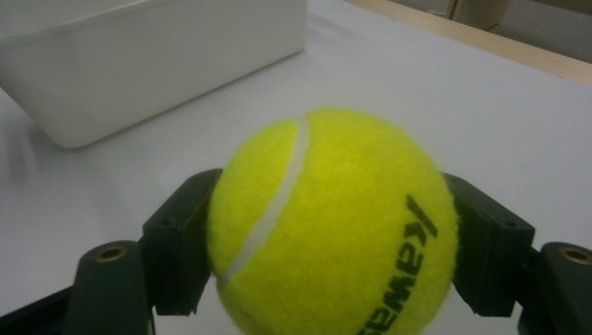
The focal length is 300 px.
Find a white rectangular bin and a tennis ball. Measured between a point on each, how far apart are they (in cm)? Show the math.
White rectangular bin: at (108, 60), depth ≈ 22.2 cm
Tennis ball: at (334, 240), depth ≈ 5.9 cm
Difference in the image plane ≈ 17.2 cm
Depth difference = 22.2 - 5.9 = 16.3 cm
Total distance = √(difference in the image plane² + depth difference²) = √(17.2² + 16.3²) = 23.7 cm
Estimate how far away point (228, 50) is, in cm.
28.3
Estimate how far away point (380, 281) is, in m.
0.060
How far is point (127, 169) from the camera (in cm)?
23.6
